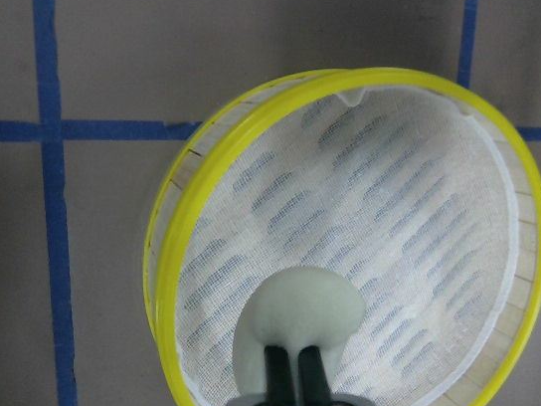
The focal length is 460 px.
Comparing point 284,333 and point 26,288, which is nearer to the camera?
point 284,333

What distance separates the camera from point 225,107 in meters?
0.243

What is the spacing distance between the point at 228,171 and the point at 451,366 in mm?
193

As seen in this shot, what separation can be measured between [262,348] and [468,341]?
0.195 meters

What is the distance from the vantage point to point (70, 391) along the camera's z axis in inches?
9.82

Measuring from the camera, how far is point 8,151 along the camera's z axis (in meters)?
0.217

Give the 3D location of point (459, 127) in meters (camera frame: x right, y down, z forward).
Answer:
(0.104, -0.041, 0.256)

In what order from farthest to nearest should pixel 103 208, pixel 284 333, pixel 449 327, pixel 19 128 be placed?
1. pixel 449 327
2. pixel 103 208
3. pixel 19 128
4. pixel 284 333

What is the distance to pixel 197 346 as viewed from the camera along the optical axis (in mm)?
238

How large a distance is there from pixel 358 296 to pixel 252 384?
4.9cm

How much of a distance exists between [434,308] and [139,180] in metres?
0.195

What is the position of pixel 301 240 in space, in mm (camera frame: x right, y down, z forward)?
(17, 20, 249)

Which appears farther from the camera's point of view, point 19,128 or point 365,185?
point 365,185

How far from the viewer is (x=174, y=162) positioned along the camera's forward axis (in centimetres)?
24.1

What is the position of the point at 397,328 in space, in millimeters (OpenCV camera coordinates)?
(78, 77, 284)

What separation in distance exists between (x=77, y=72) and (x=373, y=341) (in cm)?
22.2

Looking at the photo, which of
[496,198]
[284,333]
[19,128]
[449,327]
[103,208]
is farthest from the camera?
[449,327]

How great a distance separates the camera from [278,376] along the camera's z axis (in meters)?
0.135

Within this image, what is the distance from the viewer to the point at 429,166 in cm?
26.8

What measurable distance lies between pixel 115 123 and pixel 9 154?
2.05 inches

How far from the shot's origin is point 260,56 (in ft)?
0.822

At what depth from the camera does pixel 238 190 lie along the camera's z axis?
0.229 meters
